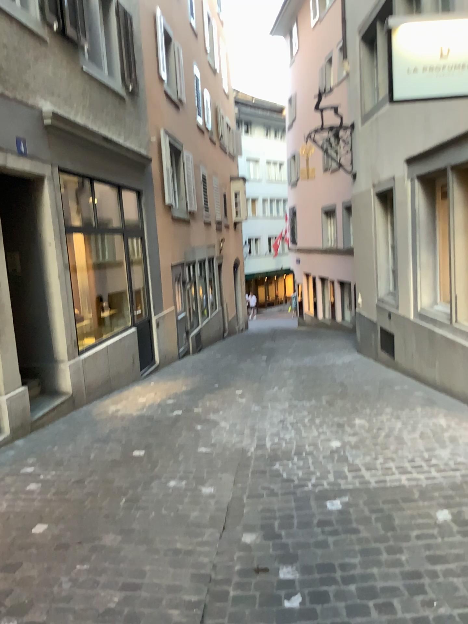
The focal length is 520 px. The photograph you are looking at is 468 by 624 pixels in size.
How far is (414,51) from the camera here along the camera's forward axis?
12.3 ft

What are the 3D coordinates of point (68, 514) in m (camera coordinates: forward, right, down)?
(3.01, -0.96, 1.22)

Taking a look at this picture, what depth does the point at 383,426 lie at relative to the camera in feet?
14.3

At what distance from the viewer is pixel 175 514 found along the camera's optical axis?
296 cm

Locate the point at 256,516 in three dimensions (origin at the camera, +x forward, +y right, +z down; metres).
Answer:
(2.89, 0.13, 1.18)

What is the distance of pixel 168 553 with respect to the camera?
100 inches

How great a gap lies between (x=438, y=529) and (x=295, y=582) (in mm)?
840

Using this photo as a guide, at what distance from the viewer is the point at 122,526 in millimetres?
2836

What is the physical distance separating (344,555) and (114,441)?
2.46m

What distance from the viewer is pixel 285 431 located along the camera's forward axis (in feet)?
14.7

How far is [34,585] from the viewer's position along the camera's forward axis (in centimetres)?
230

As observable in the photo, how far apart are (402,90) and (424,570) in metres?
3.28

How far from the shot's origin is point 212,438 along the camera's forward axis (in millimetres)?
4367

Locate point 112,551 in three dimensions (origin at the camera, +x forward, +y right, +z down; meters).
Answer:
(2.58, -0.60, 1.23)

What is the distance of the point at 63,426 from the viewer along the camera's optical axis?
4.92m
